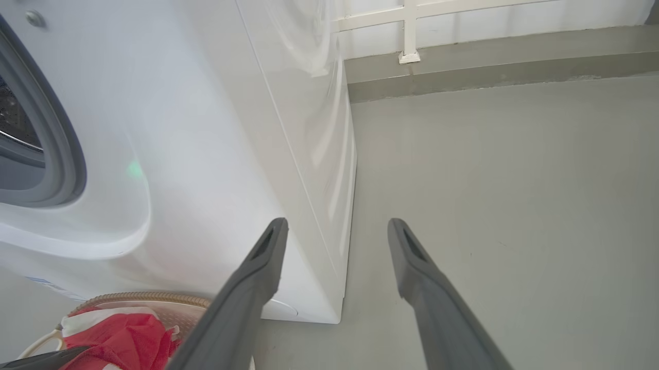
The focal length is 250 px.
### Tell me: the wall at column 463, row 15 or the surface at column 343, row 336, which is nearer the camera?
the surface at column 343, row 336

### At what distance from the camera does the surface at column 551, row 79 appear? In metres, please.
0.772 m

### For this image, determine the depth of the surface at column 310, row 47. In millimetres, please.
276 mm

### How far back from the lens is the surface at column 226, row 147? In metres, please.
0.153 m

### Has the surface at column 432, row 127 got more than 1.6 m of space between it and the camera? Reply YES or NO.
NO

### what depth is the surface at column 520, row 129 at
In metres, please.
0.650 m

